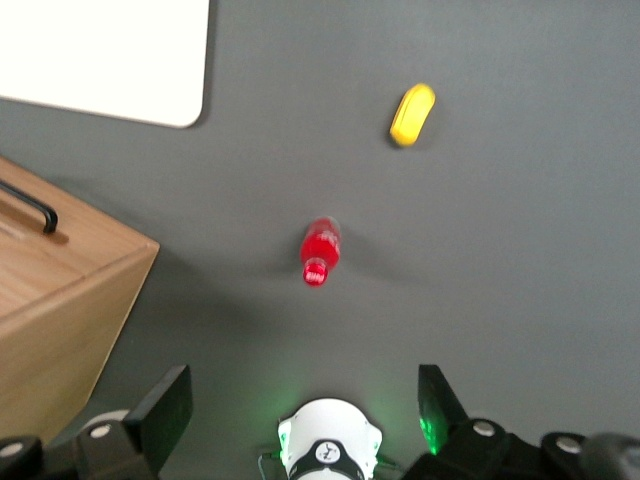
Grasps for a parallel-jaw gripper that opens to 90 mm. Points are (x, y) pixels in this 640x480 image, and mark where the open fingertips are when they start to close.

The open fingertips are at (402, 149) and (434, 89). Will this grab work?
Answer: Yes

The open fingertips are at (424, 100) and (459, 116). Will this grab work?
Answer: No

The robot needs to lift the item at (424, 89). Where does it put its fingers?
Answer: [[391, 106], [426, 123]]

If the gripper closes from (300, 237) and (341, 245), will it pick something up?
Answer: No

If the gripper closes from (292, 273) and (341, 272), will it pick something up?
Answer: Yes

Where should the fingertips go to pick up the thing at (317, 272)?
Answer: [[296, 263], [336, 270]]

